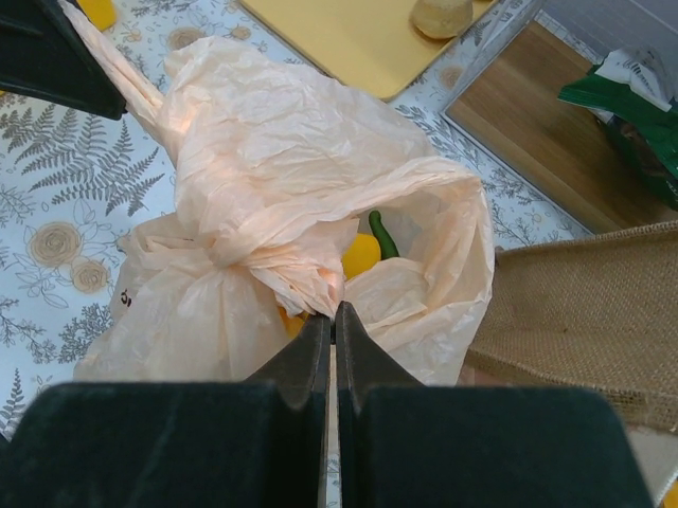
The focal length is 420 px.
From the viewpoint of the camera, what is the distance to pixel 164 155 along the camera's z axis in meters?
0.38

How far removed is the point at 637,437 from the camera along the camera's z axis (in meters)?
0.14

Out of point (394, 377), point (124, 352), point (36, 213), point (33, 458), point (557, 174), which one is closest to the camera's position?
point (33, 458)

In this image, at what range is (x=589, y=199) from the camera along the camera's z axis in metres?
0.42

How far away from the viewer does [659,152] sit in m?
0.32

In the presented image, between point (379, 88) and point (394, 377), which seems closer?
point (394, 377)

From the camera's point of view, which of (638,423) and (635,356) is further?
(635,356)

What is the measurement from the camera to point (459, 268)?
16.3cm

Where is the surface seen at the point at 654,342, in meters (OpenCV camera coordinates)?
(0.150, 0.040, 0.196)

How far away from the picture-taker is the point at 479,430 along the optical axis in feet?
0.11

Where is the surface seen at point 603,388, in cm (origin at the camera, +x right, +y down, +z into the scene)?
(10.8, 5.3, 16.8)

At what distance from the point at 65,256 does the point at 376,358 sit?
0.34m

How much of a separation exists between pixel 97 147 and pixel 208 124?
0.29m

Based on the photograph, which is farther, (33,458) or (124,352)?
(124,352)

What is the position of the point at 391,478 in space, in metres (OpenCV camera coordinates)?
(0.004, 0.016, 0.030)

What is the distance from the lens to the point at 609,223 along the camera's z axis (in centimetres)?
41.7

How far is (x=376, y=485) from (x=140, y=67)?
46.9cm

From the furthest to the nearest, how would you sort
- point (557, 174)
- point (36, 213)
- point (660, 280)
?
1. point (557, 174)
2. point (36, 213)
3. point (660, 280)

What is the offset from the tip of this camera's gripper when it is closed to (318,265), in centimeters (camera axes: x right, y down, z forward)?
(-0.5, -1.7, -2.2)

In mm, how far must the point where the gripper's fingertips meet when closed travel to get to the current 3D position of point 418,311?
32

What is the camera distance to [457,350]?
15.8 centimetres

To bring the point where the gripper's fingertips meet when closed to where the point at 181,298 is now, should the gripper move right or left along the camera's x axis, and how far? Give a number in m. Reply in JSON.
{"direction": "left", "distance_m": 0.053}

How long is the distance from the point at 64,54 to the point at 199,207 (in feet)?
0.29

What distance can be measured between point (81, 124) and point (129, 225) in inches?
4.42

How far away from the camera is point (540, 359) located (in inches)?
9.61

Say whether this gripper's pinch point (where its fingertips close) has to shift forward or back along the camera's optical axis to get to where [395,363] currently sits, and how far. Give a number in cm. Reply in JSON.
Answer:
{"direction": "back", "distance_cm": 5.8}

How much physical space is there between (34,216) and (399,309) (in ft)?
1.12
